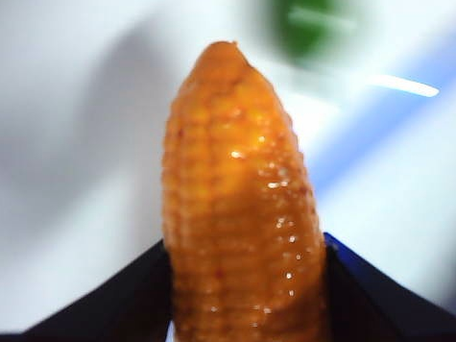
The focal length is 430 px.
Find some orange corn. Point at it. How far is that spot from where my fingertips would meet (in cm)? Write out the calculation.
Where the fingertips would meet: at (249, 248), depth ≈ 13.3 cm
Orange corn: at (240, 247), depth ≈ 10.2 cm
Forward = object depth - fingertip depth = 10.2 - 13.3 = -3.1 cm
Right of the fingertips ≈ -0.2 cm
Down from the fingertips ≈ -0.7 cm
Total distance = √(forward² + right² + down²) = √((-3.1)² + (-0.2)² + (-0.7)²) = 3.2 cm
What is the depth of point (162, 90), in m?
0.187
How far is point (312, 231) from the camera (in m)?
0.109
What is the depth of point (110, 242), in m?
0.202
